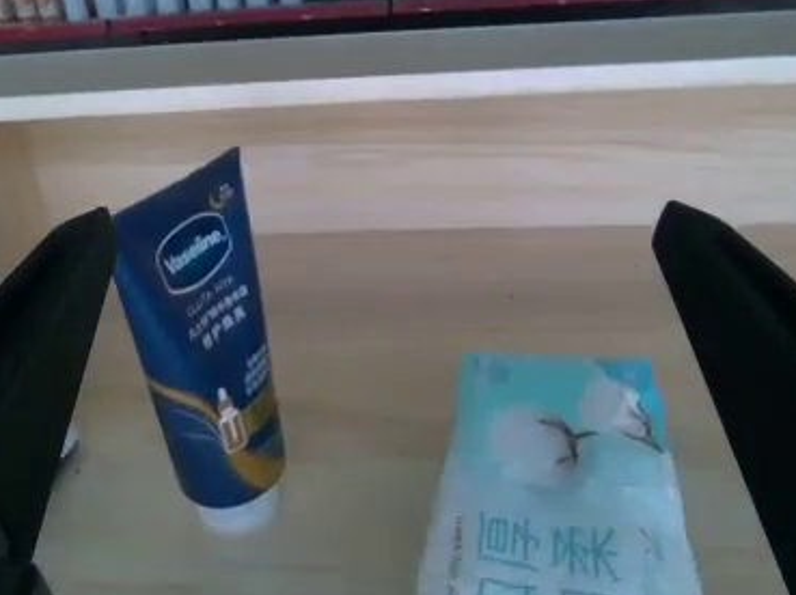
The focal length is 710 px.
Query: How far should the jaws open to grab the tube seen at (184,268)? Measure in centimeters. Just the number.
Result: 5.8
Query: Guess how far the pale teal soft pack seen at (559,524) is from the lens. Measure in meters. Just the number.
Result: 0.298
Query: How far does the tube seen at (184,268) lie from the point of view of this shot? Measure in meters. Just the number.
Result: 0.283
